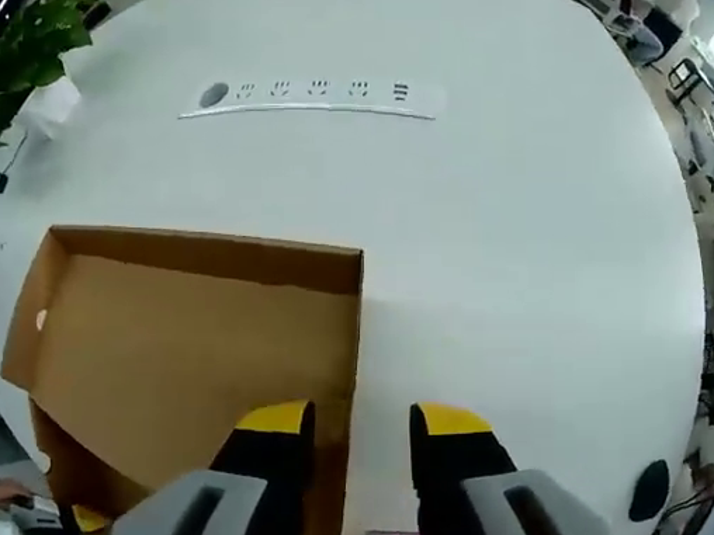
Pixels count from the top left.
Q1. Compared with the spot at pixel (x=437, y=128), is the spot at pixel (x=201, y=355) closer to the camera? Answer yes or no.
A1. yes

Q2. Report the point-to-point distance between the spot at pixel (x=551, y=306) and the spot at pixel (x=201, y=355).
A2. 0.270 m

Q3. What distance separates the spot at pixel (x=253, y=128) from the camera?
A3. 0.260 m

Q4. How far away does the spot at pixel (x=219, y=281) sit from the point where this was shot?
A4. 0.179 m

Q5. Which of the spot at pixel (x=117, y=281) or the spot at pixel (x=427, y=157) is the shorter distance from the camera?
A5. the spot at pixel (x=117, y=281)

Q6. Please estimate how far the spot at pixel (x=117, y=281) lies from the spot at pixel (x=219, y=281).
A6. 0.100 m

Q7. The spot at pixel (x=253, y=128) is how far from the spot at pixel (x=427, y=157)?
A7. 0.172 m

Q8. Please tell me the depth of the spot at pixel (x=551, y=306) as seen from the camera.
A8. 0.213 m

